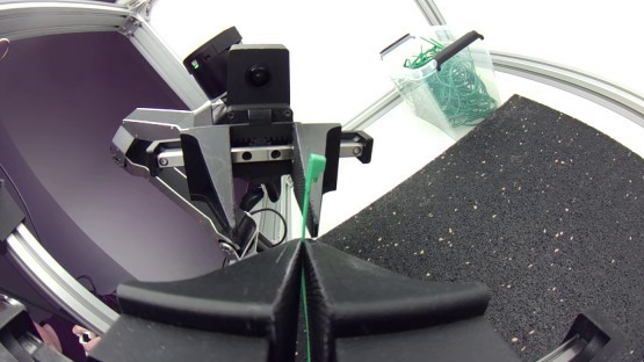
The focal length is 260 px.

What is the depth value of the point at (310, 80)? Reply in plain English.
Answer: 0.751m from the camera.
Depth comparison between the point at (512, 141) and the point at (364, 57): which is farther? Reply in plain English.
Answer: The point at (364, 57) is the more distant one.
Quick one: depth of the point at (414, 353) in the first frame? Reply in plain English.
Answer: That's 0.037m.
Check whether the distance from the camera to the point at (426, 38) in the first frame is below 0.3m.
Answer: no
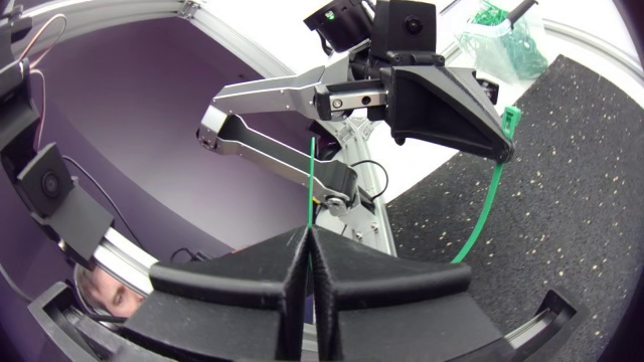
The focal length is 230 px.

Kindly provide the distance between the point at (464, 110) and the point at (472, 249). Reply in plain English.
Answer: About 0.280m.
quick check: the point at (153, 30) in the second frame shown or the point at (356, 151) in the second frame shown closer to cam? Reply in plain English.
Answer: The point at (356, 151) in the second frame shown, by the look of it.
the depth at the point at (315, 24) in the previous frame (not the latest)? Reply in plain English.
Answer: The point at (315, 24) in the previous frame (not the latest) sits about 0.670m away.
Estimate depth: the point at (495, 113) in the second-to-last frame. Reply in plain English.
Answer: Looks like 0.424m.
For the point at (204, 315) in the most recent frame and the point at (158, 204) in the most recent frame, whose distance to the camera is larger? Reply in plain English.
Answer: the point at (158, 204) in the most recent frame
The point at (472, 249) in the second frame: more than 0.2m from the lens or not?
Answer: yes
